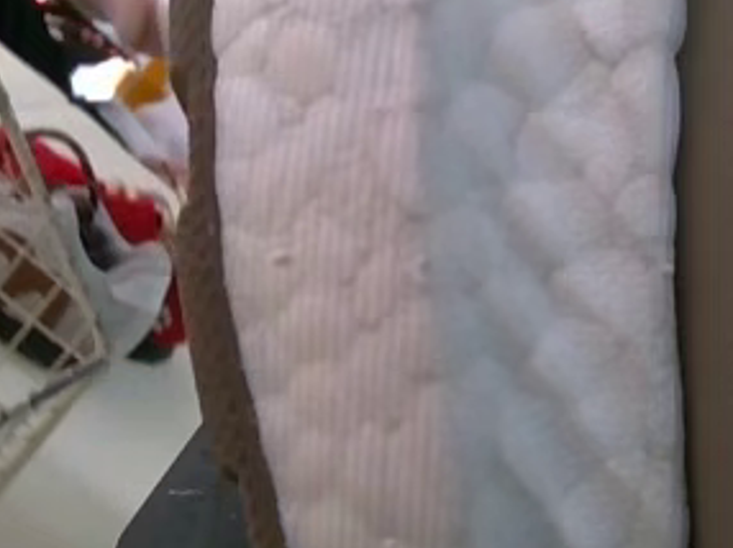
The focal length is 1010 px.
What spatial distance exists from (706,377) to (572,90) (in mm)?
17

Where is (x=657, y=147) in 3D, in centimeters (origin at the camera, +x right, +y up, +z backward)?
(1.6, 0.7, -5.3)

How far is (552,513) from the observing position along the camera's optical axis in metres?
0.054

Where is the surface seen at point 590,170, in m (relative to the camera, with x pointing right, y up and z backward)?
(0.012, 0.006, -0.054)

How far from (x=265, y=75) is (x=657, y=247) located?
0.076 feet

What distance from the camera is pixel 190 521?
0.221 ft

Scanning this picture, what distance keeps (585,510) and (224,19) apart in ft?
0.111

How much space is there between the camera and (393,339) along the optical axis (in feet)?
0.174

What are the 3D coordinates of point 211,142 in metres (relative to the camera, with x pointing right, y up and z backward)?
(-0.009, 0.008, -0.057)

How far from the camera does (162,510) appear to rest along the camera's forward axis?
0.069m

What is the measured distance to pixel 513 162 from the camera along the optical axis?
5.3cm

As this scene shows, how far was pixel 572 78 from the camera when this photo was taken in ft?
0.175

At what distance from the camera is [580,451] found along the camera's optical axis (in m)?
0.055

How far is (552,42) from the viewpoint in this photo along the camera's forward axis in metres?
0.053

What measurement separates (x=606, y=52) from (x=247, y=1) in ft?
0.065

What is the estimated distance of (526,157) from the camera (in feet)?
0.175
